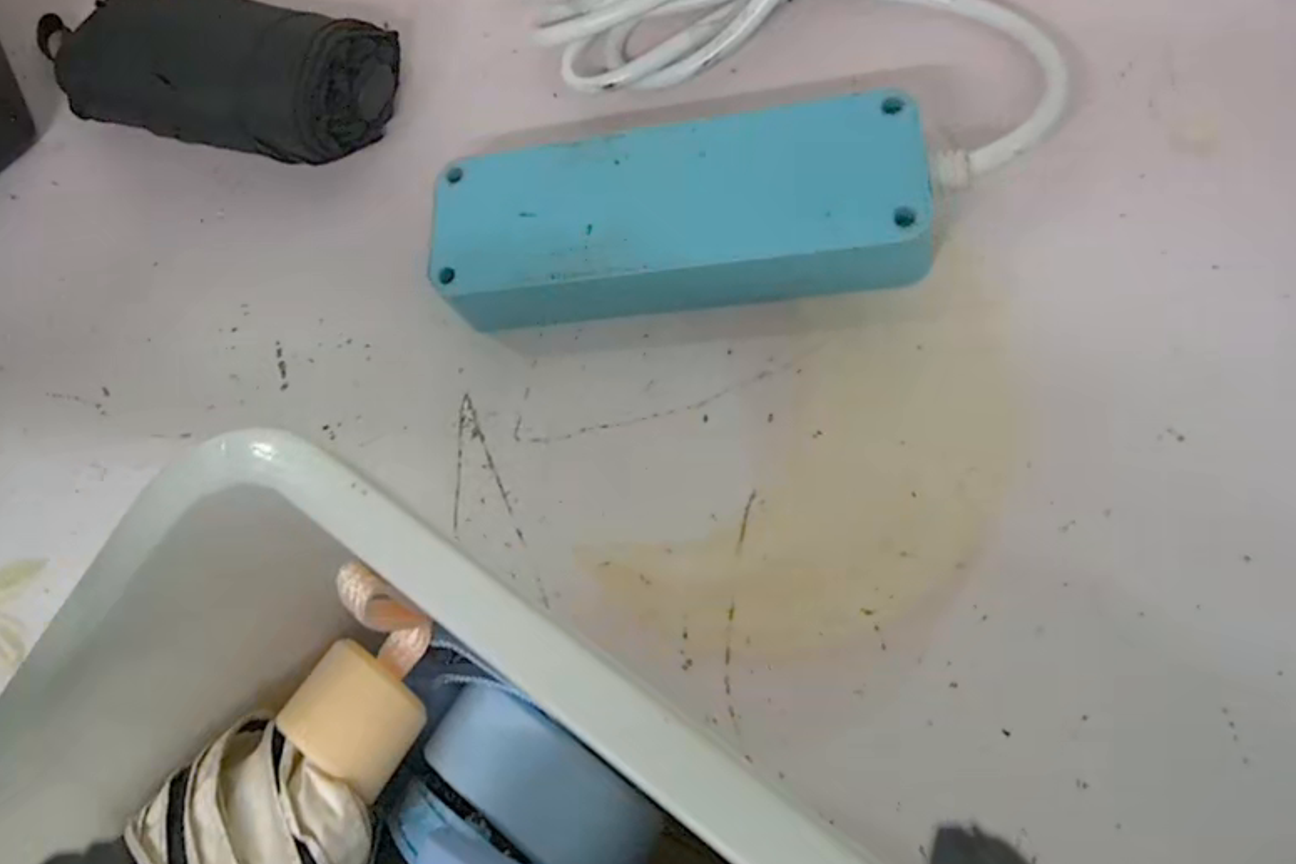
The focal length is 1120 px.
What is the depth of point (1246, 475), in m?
0.294
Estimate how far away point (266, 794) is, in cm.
23.6
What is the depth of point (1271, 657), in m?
0.276
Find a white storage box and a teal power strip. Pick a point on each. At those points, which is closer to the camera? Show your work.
White storage box: pixel (196, 625), depth: about 25.1 cm
Teal power strip: pixel (786, 199), depth: about 33.9 cm
Depths: 25.1 < 33.9
Closer: white storage box
